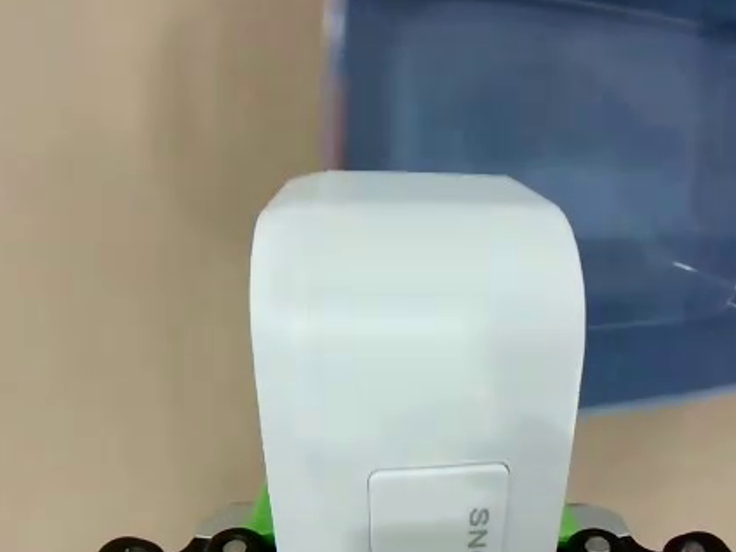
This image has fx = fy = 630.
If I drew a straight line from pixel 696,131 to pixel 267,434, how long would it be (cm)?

It's about 33.7 centimetres.

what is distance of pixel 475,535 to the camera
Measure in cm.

Depth: 9.1 centimetres.

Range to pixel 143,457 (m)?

Maybe 0.322 metres.

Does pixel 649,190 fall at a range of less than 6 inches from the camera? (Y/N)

N

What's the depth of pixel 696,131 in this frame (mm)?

Somewhere near 330 millimetres.

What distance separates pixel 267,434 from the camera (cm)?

Around 8.7 centimetres.

